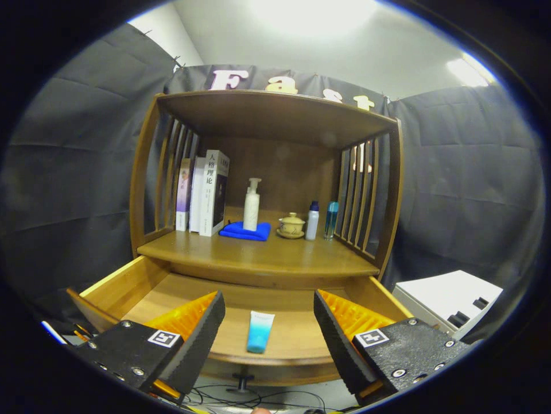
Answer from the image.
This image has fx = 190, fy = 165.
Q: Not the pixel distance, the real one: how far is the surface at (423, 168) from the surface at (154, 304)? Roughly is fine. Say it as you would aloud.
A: One thousand four hundred seventy-one millimetres
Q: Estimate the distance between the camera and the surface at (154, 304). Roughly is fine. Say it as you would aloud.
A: Two hundred seventy-six millimetres
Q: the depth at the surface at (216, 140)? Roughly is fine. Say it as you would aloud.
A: Six hundred eighteen millimetres
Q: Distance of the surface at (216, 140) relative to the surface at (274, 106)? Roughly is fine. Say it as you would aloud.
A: Three hundred forty-five millimetres
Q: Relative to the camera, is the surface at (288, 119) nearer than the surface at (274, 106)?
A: No
